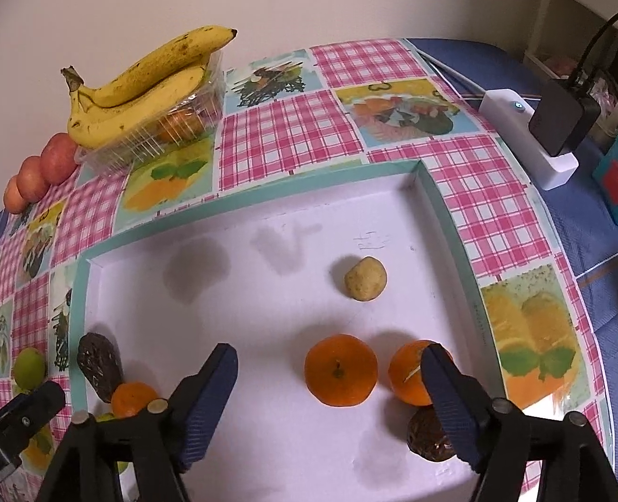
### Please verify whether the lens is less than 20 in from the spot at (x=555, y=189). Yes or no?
Yes

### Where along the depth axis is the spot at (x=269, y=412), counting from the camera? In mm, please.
155

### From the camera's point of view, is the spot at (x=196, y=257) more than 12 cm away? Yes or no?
Yes

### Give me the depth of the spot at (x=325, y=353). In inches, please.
5

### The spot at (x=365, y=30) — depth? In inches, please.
13

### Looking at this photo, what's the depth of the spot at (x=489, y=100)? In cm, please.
22

